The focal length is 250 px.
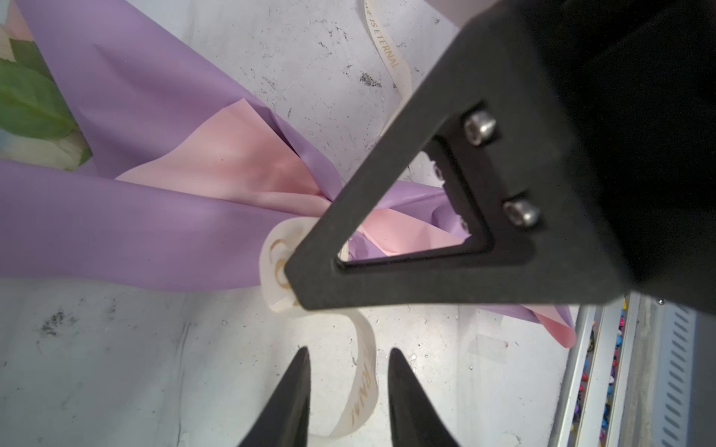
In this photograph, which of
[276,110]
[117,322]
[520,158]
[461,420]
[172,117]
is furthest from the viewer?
[276,110]

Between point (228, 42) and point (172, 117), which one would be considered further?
point (228, 42)

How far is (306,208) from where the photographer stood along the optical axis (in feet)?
0.604

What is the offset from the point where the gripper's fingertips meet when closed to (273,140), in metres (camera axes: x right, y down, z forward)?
(-0.052, -0.101, 0.076)

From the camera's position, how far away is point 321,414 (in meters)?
0.202

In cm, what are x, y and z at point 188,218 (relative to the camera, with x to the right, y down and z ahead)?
(-9.7, -0.1, 15.0)

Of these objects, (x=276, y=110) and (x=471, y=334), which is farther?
(x=276, y=110)

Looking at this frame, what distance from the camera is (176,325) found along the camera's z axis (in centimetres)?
20.1

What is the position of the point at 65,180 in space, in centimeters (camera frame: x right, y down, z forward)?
(-14.9, -1.9, 13.1)

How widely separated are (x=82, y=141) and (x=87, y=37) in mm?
80

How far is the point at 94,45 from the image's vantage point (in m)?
0.137

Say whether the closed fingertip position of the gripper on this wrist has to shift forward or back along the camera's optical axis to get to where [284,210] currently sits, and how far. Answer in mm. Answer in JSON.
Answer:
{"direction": "forward", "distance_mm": 85}

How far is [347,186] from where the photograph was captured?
0.227 ft

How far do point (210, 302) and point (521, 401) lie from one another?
0.291 m

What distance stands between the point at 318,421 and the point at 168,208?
7.23 inches

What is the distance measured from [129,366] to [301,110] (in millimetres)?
258

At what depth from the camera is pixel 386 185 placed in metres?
0.066

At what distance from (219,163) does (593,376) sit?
0.398 metres

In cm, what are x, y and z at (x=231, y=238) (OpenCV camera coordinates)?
(-7.8, 1.1, 16.3)

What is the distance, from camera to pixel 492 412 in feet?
0.741

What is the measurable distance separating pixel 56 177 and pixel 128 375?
141 millimetres

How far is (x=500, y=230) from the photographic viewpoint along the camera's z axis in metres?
0.067

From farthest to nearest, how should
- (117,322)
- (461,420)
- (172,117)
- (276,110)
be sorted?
(276,110) → (461,420) → (117,322) → (172,117)

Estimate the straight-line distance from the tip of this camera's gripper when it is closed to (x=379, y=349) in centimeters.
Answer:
14.3

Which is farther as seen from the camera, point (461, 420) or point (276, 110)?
point (276, 110)

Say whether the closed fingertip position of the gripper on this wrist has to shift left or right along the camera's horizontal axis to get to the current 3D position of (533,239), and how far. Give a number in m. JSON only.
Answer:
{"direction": "right", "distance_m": 0.042}

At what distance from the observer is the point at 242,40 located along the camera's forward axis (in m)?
0.288
